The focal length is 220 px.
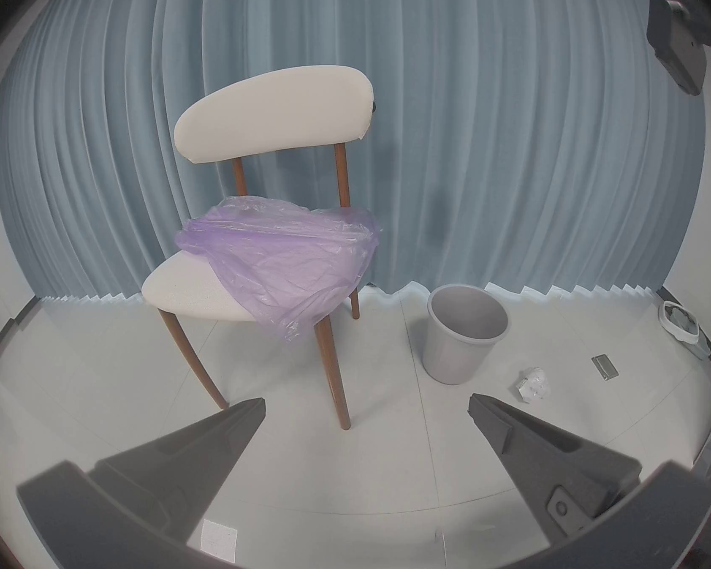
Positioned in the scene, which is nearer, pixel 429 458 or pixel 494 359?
pixel 429 458

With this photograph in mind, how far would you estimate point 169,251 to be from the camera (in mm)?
785

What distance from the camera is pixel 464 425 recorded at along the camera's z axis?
0.487 meters

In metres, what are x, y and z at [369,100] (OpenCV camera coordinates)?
(0.023, -0.350, 0.343)

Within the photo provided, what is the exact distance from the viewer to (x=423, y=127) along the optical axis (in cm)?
59.7

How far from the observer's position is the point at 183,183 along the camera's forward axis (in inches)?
24.14

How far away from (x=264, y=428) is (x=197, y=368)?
24.5 centimetres

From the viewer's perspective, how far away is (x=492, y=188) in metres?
0.685

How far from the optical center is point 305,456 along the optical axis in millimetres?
447

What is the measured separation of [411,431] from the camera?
49.1cm

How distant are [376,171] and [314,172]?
0.212 m

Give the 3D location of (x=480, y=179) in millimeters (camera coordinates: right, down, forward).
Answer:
(456, -392, 692)

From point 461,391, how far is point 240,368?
72.0 cm

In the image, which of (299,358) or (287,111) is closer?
(287,111)

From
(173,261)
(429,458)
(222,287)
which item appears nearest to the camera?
(222,287)

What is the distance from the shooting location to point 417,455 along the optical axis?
1.441ft

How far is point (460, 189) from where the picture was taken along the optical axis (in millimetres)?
639

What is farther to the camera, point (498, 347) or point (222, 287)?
point (498, 347)

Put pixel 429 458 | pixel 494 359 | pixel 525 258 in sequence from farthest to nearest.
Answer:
pixel 525 258 → pixel 494 359 → pixel 429 458

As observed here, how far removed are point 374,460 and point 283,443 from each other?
0.239 meters

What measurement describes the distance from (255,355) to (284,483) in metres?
0.432

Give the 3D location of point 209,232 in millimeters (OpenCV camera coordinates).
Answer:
(-273, -99, 360)

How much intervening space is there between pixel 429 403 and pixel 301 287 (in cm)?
52.3
